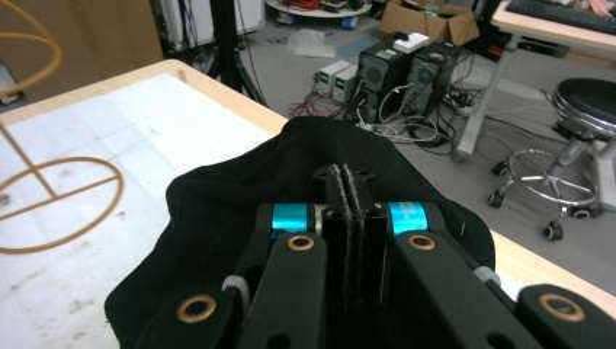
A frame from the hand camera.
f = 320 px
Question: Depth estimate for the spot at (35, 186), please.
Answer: 41.7 cm

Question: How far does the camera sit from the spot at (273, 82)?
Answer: 201.9 cm

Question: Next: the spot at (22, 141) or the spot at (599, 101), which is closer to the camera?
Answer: The spot at (22, 141)

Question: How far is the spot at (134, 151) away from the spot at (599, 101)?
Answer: 131.5 cm

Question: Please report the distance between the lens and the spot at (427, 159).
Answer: 153.5 cm

